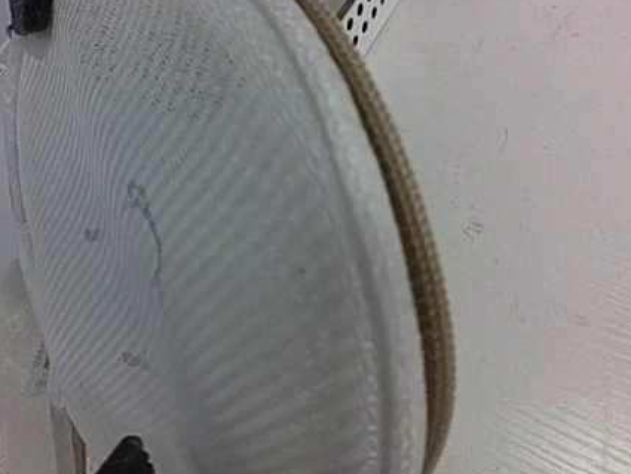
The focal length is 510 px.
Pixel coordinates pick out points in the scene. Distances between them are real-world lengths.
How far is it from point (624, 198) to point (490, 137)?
0.278 ft

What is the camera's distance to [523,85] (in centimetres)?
28.6

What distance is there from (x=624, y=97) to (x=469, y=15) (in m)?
0.122

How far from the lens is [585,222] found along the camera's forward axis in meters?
0.241

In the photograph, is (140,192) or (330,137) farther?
(140,192)

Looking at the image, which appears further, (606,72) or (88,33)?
(606,72)

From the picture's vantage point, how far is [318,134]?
0.053 meters

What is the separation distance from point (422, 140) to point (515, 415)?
160 millimetres

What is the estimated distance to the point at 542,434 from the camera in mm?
206

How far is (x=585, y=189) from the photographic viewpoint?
24.7 cm

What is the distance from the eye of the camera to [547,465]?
199 millimetres

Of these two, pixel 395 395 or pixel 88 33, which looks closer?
pixel 395 395

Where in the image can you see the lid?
(214, 238)

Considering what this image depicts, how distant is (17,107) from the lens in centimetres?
12.8

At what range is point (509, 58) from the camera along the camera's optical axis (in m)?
0.297

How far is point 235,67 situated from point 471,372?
0.678 feet

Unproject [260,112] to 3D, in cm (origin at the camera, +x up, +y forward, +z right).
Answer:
(1.5, 5.8, -0.6)

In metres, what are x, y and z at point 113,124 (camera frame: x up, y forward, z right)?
(0.022, 0.091, -0.039)
